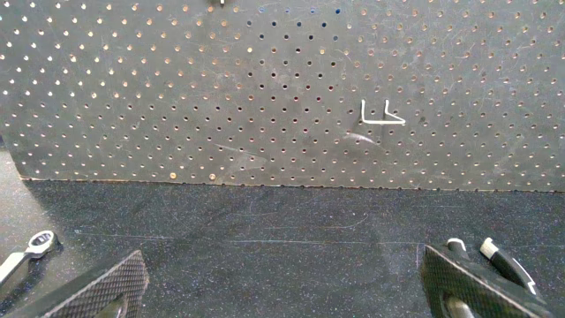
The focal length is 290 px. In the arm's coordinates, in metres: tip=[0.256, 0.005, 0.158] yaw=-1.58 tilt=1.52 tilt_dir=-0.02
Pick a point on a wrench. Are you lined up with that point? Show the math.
Wrench: pixel (44, 241)
Spot straight below the gripper: below the picture
Offset right in the picture ≈ -0.234 m
Offset up in the picture ≈ 0.124 m
Picture right, in the arm's axes = (cos(yaw), sin(yaw)) = (cos(-1.58), sin(-1.58)) = (-0.009, -1.000)
Picture up, in the arm's axes = (-sin(yaw), cos(yaw)) = (1.000, -0.009)
Move = offset right * picture right + offset up * picture up = -0.234 * (-0.009, -1.000) + 0.124 * (1.000, -0.009) = (0.126, 0.233) m
Target = tip + move = (0.256, 0.005) + (0.126, 0.233) = (0.382, 0.238) m
Distance to move = sqrt(0.126^2 + 0.233^2) = 0.265 m
Lined up (within 0.02 m)? 0.265 >= 0.02, so no
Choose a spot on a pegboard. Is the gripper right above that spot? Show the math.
Pegboard: pixel (191, 92)
Spot straight below the gripper: below the picture
Offset right in the picture ≈ -0.112 m
Offset up in the picture ≈ 0.247 m
Picture right, in the arm's axes = (cos(yaw), sin(yaw)) = (cos(-1.58), sin(-1.58)) = (-0.009, -1.000)
Picture up, in the arm's axes = (-sin(yaw), cos(yaw)) = (1.000, -0.009)
Move = offset right * picture right + offset up * picture up = -0.112 * (-0.009, -1.000) + 0.247 * (1.000, -0.009) = (0.248, 0.110) m
Target = tip + move = (0.256, 0.005) + (0.248, 0.110) = (0.504, 0.115) m
Distance to move = sqrt(0.248^2 + 0.110^2) = 0.271 m
Lined up (within 0.02 m)? 0.271 >= 0.02, so no
